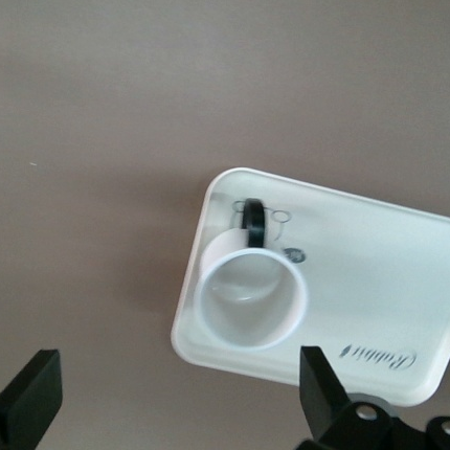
> Based on this photo, does the tray at x=415, y=263 appear left of the end effector?
Nope.
> In this photo, with respect to the tray at x=415, y=263, does the cup appear left or right?
Left.
> Say the robot moves its gripper 190 millimetres forward in the direction it's pointing. Would the fingertips end up past where they'd be level with the cup?
Nope.
